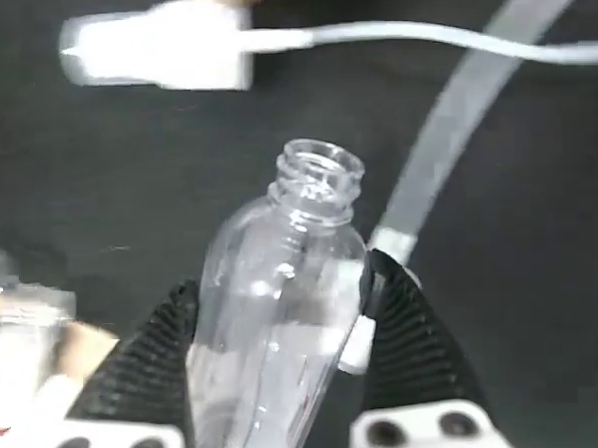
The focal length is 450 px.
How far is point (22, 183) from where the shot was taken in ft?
0.508

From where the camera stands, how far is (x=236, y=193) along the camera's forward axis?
0.158 metres

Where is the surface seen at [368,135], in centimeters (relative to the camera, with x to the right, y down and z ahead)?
(2.3, -2.9, 14.8)

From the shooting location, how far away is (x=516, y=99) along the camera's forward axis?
5.63 inches

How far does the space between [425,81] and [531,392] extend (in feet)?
0.485

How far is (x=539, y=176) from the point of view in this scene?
155mm

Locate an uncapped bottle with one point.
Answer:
[293,236]

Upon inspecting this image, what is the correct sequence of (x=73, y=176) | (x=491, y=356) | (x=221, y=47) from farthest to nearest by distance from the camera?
(x=491, y=356)
(x=73, y=176)
(x=221, y=47)

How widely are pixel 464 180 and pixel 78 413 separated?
0.428 feet

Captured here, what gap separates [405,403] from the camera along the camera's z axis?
8.5cm

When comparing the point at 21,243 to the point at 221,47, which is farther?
the point at 21,243

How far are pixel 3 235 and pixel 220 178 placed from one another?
0.269 feet

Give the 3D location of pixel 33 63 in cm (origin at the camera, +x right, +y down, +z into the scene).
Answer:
(-8.0, -4.9, 13.8)

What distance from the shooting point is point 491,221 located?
0.163 meters

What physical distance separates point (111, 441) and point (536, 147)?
14.6cm

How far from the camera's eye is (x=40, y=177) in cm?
15.4

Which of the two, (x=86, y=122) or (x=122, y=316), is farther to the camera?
(x=122, y=316)

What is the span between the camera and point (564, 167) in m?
0.153
